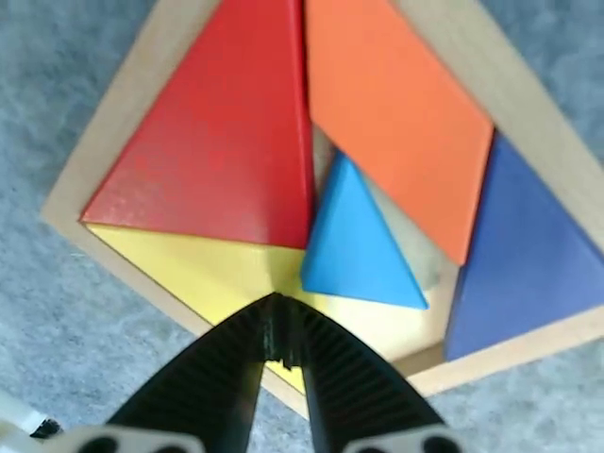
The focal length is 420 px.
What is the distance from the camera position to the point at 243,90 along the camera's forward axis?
88 millimetres

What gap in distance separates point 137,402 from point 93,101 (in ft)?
0.245

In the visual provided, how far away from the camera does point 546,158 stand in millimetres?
83

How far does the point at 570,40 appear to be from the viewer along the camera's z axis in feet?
0.253

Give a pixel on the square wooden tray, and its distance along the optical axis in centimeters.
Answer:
[110,110], 9.9 centimeters

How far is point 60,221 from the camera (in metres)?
0.127

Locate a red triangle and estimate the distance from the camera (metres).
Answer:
[226,150], 0.097 metres

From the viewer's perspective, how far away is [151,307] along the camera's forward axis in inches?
6.04

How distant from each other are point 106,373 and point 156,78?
0.148 metres

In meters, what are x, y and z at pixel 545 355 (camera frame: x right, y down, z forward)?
(0.061, 0.033, 0.111)

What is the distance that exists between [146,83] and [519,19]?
0.075m

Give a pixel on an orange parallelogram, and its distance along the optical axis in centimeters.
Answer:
(396, 123), 8.5 centimeters

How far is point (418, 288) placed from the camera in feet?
0.363

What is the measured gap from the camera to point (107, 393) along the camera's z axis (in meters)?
0.198

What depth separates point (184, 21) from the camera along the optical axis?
0.273 feet

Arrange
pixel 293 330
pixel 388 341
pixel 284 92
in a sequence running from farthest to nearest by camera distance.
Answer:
pixel 388 341
pixel 293 330
pixel 284 92

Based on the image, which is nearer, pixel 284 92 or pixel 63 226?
pixel 284 92

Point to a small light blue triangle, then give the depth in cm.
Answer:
(355, 241), 10.3 cm

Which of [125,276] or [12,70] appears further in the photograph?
[125,276]

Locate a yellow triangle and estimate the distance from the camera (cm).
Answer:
(213, 282), 12.4 cm

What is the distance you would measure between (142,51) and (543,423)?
15.6 cm

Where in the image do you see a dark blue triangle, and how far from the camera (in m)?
(528,264), 0.096 m

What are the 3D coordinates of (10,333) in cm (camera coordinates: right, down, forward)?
(-13.6, 4.8, 19.1)
